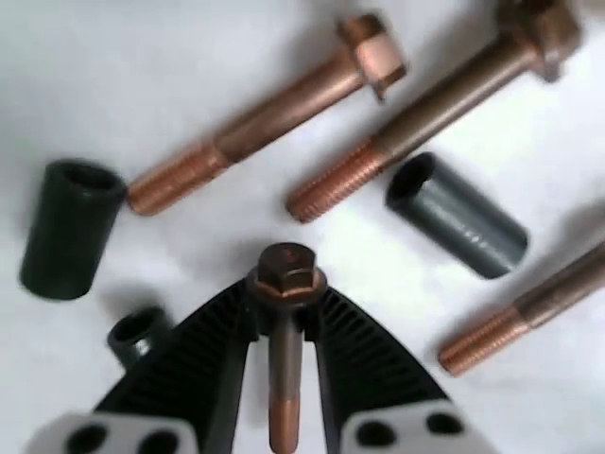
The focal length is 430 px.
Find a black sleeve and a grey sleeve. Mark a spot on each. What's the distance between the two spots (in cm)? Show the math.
Black sleeve: pixel (71, 226), depth ≈ 10.8 cm
Grey sleeve: pixel (458, 218), depth ≈ 10.6 cm
Gap in the image plane ≈ 9.7 cm
Depth gap = 10.8 - 10.6 = 0.2 cm
Total distance = sqrt(gap in the image plane^2 + depth gap^2) = sqrt(9.7^2 + 0.2^2) = 9.7 cm
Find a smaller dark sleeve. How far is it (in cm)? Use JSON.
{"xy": [137, 331], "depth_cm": 12.9}
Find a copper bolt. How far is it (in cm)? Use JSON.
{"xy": [285, 359], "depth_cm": 11.9}
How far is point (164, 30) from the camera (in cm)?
10.6
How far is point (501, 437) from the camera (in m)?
0.154
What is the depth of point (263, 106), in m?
0.105
